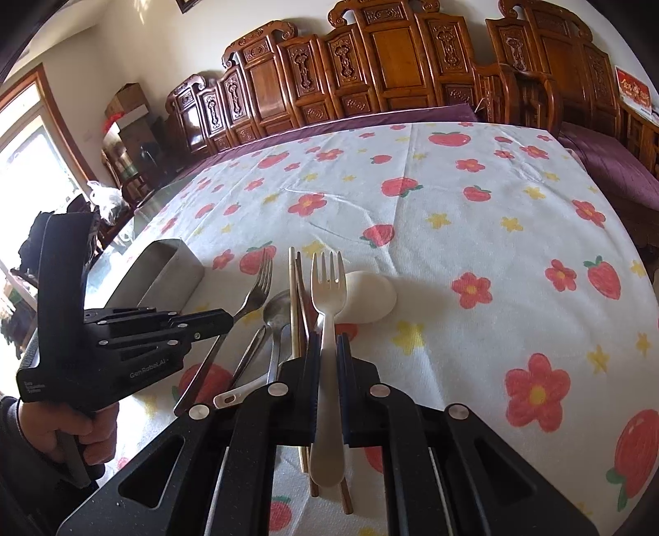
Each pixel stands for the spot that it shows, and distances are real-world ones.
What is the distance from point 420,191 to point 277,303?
215 millimetres

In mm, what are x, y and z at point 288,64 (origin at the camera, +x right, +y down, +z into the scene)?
(-202, -1102, 949)

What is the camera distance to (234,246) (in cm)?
33.1

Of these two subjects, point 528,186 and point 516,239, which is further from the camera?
point 528,186

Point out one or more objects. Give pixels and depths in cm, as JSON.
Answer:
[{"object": "white plastic fork", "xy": [328, 285], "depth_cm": 17.0}, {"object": "white ceramic spoon", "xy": [369, 299], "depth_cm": 18.6}, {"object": "white cloth", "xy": [453, 206], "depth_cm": 25.0}]

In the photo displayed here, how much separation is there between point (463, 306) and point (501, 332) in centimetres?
3.7

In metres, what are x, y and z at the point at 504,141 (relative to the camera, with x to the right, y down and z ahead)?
(0.317, -0.245, 0.323)

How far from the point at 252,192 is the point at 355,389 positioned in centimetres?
43.4

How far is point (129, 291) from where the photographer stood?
30.0cm

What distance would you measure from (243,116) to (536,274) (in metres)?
1.597

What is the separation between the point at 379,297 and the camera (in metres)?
0.188

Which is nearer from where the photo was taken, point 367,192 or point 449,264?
point 449,264

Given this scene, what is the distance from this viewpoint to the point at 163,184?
58.25 inches

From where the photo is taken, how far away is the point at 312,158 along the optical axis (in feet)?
1.510

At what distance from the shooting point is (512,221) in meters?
0.209

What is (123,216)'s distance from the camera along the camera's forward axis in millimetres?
1422

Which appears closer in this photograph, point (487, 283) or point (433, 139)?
point (487, 283)

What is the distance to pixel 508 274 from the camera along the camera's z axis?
176 mm
